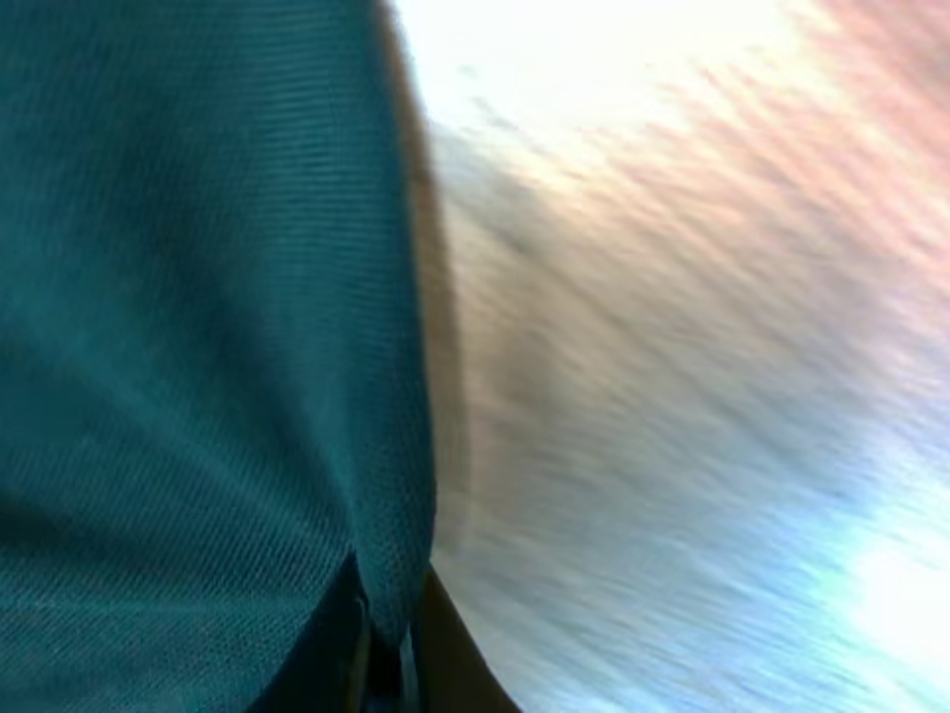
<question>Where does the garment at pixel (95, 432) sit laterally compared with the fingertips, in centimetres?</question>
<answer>The left-right offset of the garment at pixel (95, 432) with respect to the end effector is 4.6 cm left.</answer>
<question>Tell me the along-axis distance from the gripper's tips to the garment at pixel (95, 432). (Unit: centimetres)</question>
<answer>The approach depth from the fingertips to the garment at pixel (95, 432) is about 1.5 cm.</answer>
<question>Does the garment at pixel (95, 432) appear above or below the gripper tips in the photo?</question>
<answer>The garment at pixel (95, 432) appears above the gripper tips in the photo.</answer>
